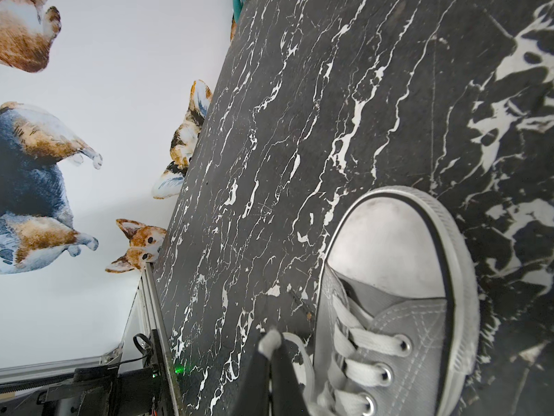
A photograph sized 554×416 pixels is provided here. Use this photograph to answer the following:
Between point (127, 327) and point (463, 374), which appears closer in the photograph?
point (463, 374)

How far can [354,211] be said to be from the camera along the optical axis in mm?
153

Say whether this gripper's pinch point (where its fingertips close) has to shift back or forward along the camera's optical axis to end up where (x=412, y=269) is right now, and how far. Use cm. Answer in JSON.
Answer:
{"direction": "forward", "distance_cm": 2.4}

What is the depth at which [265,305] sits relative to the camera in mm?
252

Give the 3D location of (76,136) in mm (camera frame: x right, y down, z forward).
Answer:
(-414, -138, 468)

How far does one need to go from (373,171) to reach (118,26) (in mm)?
559

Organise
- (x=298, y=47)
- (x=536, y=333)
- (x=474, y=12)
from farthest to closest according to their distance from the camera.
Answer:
(x=298, y=47)
(x=474, y=12)
(x=536, y=333)

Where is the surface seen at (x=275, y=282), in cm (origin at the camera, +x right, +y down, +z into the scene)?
(-0.3, 7.4, 24.9)

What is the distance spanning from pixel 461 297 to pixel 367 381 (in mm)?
59

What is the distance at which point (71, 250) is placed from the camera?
528 millimetres

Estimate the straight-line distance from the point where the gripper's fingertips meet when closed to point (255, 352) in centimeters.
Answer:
1.6

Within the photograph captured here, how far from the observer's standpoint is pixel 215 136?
45.4 cm

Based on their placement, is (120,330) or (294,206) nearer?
(294,206)

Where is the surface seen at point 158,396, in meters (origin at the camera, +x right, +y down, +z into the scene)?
(-0.199, 0.293, 0.380)

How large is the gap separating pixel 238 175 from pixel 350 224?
0.236 meters

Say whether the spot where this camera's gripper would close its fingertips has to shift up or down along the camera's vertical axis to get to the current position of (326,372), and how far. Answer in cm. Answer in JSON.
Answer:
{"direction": "down", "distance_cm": 4.5}

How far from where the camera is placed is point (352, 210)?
15.7cm

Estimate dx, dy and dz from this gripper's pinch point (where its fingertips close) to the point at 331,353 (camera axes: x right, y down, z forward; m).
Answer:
(0.031, 0.031, 0.048)

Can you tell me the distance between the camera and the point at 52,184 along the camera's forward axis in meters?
0.471

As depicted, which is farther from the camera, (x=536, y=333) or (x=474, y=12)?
(x=474, y=12)

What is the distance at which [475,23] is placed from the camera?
6.29 inches

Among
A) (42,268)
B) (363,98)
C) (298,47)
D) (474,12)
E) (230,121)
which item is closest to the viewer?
(474,12)

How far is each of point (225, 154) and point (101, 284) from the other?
492 mm

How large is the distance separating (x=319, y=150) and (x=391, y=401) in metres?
0.192

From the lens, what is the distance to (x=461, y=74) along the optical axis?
16.0 cm

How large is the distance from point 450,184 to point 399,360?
0.104m

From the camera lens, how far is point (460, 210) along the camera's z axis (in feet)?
0.473
